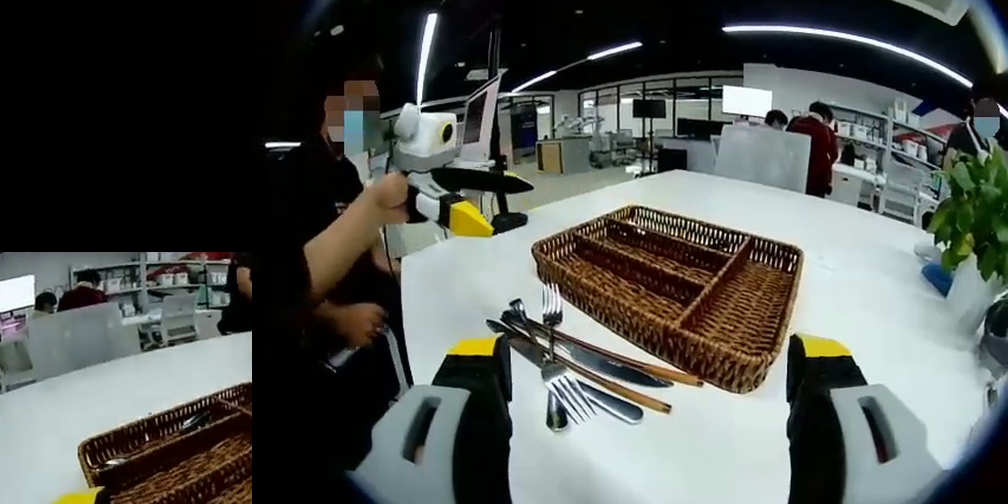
Depth estimate for the spot at column 46, row 391, please. A rough figure will do. Use a full sentence.
The z-distance from the camera to the spot at column 46, row 391 is 84 cm.

Depth estimate for the spot at column 37, row 488, please. A rough figure will do. Use a full sentence.
The z-distance from the camera to the spot at column 37, row 488 is 36 cm.

Depth estimate for the wicker tray at column 221, row 484, please. A rough figure will do. Use a full sentence.
The z-distance from the camera to the wicker tray at column 221, row 484 is 26 cm.

Depth estimate for the white table at column 57, row 425, please. A rough figure will do. Use a full sentence.
The z-distance from the camera to the white table at column 57, row 425 is 57 cm.

Depth estimate for the spot at column 39, row 376, please. A rough figure will do. Use a full sentence.
The z-distance from the camera to the spot at column 39, row 376 is 105 cm.

Depth estimate for the spot at column 153, row 495, please. A rough figure will do. Use a full sentence.
The z-distance from the camera to the spot at column 153, row 495 is 29 cm.

The spot at column 132, row 473 is less than 60 cm from camera, true?
yes

